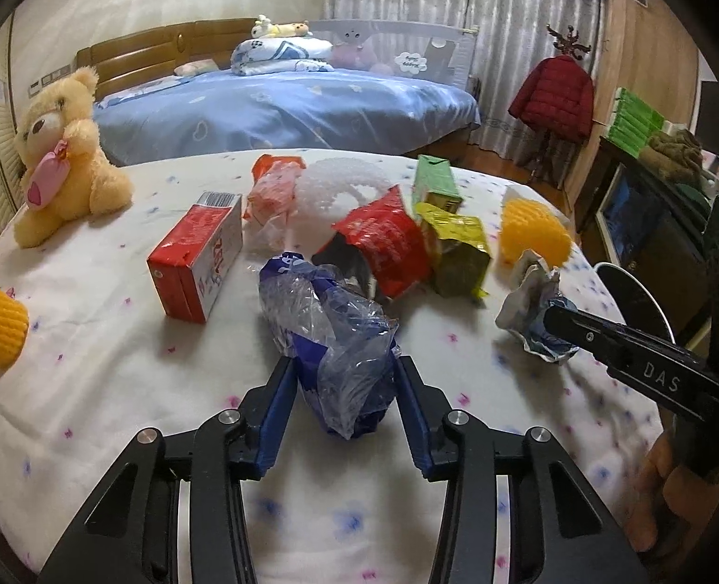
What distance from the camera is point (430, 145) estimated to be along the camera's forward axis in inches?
43.47

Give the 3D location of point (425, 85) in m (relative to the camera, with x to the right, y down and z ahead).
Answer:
(0.308, -0.908, 1.010)

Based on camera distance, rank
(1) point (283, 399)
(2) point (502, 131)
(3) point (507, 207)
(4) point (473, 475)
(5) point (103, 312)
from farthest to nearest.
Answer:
(2) point (502, 131), (3) point (507, 207), (5) point (103, 312), (1) point (283, 399), (4) point (473, 475)

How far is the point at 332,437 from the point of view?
12.5 cm

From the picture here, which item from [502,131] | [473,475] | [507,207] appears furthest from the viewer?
[502,131]

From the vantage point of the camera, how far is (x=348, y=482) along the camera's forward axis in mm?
110

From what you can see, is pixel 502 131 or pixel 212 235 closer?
pixel 212 235

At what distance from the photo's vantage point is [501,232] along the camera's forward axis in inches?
8.46

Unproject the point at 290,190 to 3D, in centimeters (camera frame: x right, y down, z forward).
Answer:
(-5.2, -7.8, 20.6)

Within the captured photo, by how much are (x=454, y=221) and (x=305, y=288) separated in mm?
118

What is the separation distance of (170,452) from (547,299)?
8.01 inches

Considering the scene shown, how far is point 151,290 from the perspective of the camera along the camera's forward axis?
0.168 metres

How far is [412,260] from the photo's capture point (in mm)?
164

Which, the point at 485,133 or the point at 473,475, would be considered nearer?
the point at 473,475

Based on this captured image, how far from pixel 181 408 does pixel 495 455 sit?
142mm

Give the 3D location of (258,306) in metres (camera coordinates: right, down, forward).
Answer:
(-0.063, 0.009, 0.174)

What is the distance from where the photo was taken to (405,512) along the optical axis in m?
0.101

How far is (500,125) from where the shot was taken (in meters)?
1.983

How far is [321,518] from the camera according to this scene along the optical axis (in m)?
0.097

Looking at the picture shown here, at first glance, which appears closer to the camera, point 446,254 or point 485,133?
point 446,254

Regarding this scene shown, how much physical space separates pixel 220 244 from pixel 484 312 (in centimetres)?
18.4

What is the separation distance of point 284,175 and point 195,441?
0.694 ft

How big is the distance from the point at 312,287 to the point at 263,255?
96 millimetres
